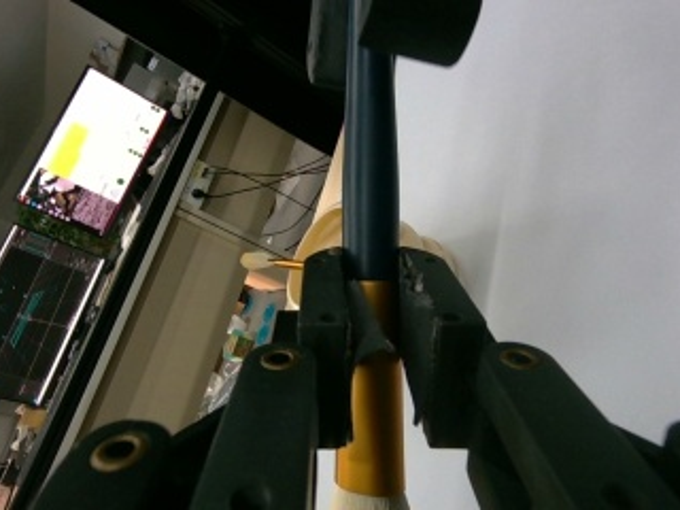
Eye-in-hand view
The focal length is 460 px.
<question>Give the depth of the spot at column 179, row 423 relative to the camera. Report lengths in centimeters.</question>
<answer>It's about 159cm away.</answer>
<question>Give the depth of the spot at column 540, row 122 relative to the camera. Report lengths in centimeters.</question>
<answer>It's about 35cm away.</answer>
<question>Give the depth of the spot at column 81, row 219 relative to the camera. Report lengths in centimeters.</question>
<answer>It's about 177cm away.</answer>
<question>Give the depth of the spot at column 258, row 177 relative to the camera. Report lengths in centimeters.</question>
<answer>It's about 179cm away.</answer>
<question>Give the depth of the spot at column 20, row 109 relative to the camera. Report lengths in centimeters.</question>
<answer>It's about 428cm away.</answer>
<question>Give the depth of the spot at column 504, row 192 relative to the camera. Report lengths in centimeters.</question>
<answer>It's about 35cm away.</answer>
